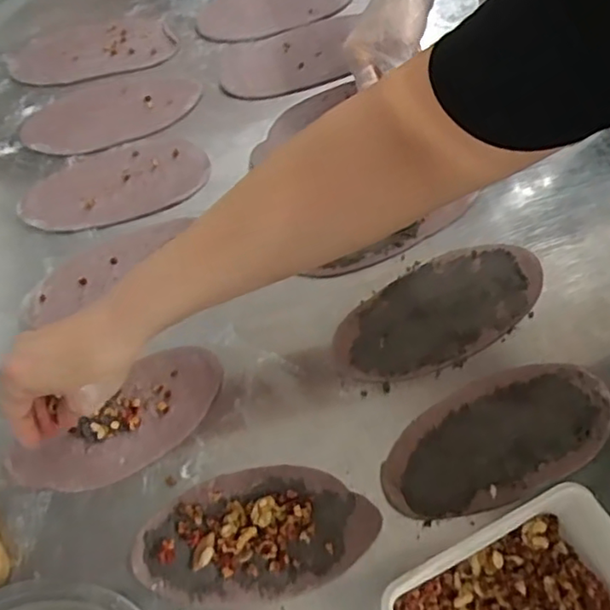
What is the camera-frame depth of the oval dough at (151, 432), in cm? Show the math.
Edge pixels: (20, 486), (216, 356)
Actual size across the line of sight ≈ 18.2 cm
Apparent size = √((216 - 20)² + (486 - 356)²) = 235 px
Focal length ≈ 610 px
Depth = focal length × actual size / apparent size = 610 × 18.2 / 235 = 47.2 cm
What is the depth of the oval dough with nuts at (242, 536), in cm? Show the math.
Edge pixels: (135, 544), (382, 523)
Actual size across the line of sight ≈ 17.6 cm
Apparent size = √((382 - 135)² + (544 - 523)²) = 248 px
Depth = focal length × actual size / apparent size = 610 × 17.6 / 248 = 43.3 cm
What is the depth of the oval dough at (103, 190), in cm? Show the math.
Edge pixels: (19, 215), (209, 158)
Actual size across the line of sight ≈ 19.5 cm
Apparent size = √((209 - 19)² + (215 - 158)²) = 198 px
Depth = focal length × actual size / apparent size = 610 × 19.5 / 198 = 60.1 cm
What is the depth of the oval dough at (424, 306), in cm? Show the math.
Edge pixels: (340, 373), (535, 255)
Actual size across the line of sight ≈ 19.5 cm
Apparent size = √((535 - 340)² + (373 - 255)²) = 228 px
Depth = focal length × actual size / apparent size = 610 × 19.5 / 228 = 52.2 cm
